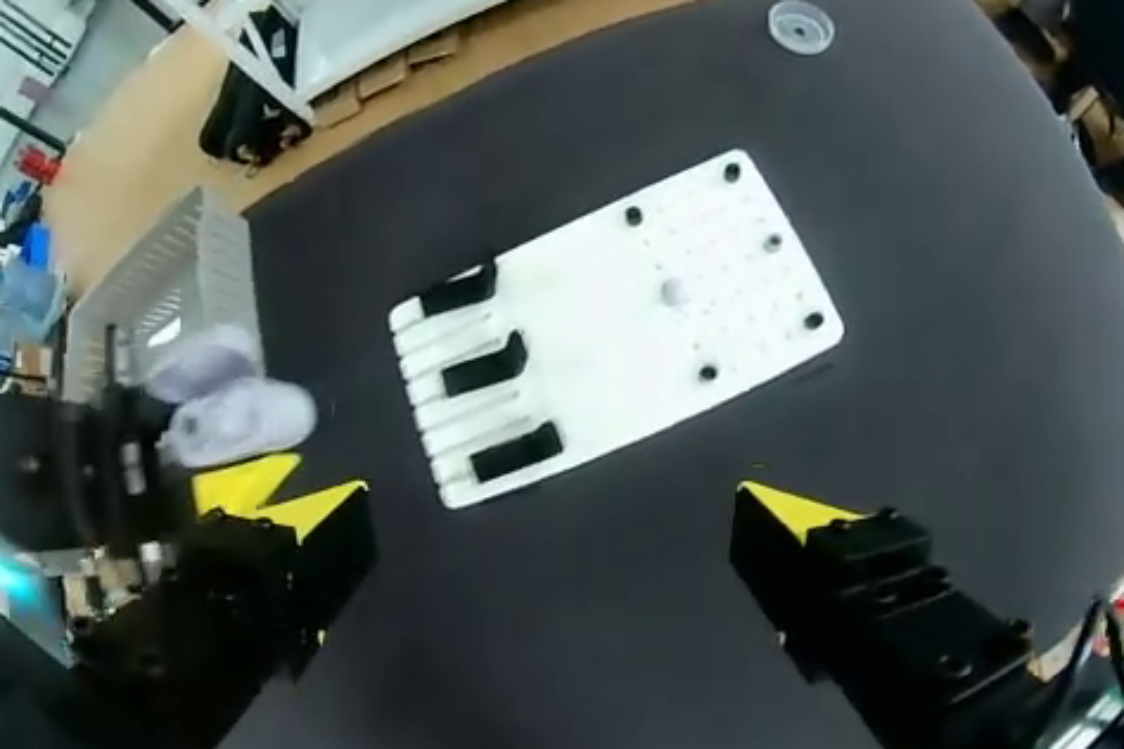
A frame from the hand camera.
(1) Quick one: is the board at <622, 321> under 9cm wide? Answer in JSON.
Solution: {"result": false}
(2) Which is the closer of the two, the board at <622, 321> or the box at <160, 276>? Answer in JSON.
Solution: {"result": "board"}
